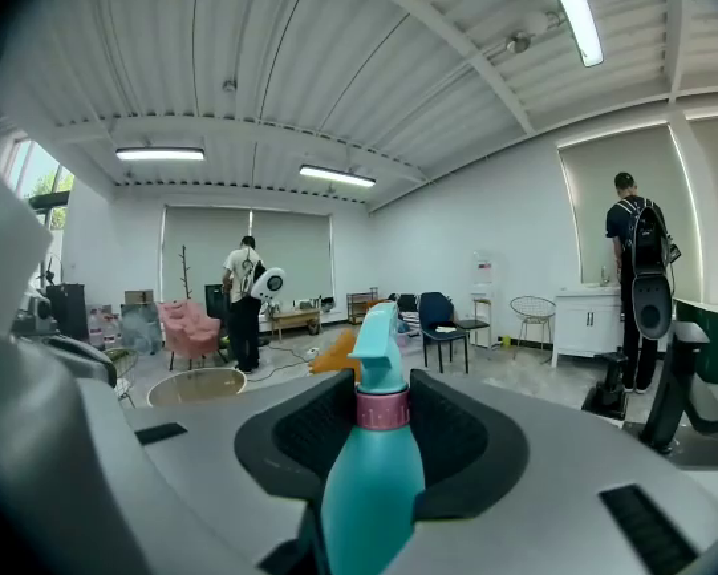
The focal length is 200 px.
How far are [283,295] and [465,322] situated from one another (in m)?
3.50

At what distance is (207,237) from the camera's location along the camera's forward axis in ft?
11.25

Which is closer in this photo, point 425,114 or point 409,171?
point 425,114

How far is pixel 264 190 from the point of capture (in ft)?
12.23

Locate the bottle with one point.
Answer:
(372, 495)

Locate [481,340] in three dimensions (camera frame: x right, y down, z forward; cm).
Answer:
(163.6, 75.0, 240.2)

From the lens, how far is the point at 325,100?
1607mm

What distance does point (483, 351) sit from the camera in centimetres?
230.8

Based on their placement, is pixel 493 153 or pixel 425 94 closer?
pixel 425 94

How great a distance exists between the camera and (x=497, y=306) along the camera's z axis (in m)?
2.47

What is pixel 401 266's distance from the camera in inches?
163.92

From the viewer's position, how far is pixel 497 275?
2443 mm

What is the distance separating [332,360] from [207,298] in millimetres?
2564

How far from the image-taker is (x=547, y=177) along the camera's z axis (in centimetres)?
165.5

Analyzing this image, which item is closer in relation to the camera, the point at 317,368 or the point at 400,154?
the point at 317,368

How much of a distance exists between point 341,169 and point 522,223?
2973 millimetres

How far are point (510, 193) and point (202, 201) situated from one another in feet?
17.25

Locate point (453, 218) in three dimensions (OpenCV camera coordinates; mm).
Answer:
(1556, -1142, 2980)
